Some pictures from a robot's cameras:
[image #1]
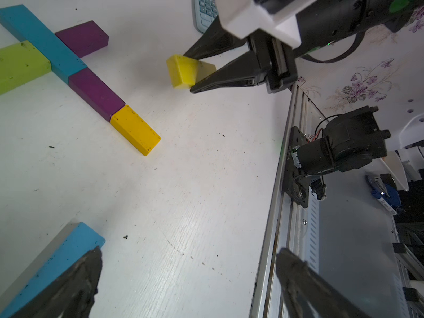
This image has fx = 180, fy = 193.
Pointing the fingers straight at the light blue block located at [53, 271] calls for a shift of 10.8 centimetres left and 5.2 centimetres down.
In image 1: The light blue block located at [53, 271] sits 14.1 centimetres from the camera.
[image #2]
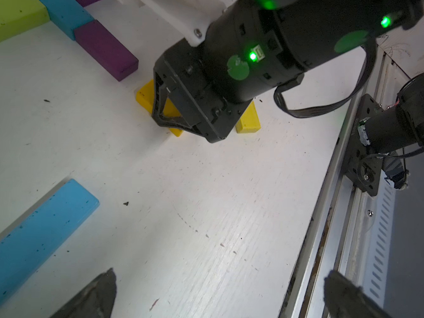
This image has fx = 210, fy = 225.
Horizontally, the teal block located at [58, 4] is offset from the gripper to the left.
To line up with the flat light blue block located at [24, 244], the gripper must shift left.
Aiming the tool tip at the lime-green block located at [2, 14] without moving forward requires 19.5 centimetres left and 11.3 centimetres up.
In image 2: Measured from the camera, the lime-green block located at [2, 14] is 19.1 centimetres away.
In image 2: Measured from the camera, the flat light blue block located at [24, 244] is 15.0 centimetres away.
